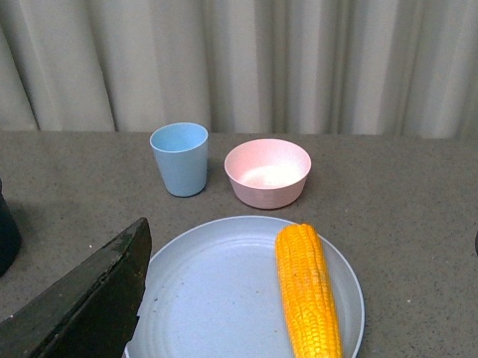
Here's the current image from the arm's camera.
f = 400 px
Q1. Up or down from the gripper's aim in the wrist cam: how far to the corn?
A1. About 223 millimeters down.

Q2. Is the gripper going to be short of the corn even after moving 300 millimeters in the direction it points? Answer yes or no.
A2. no

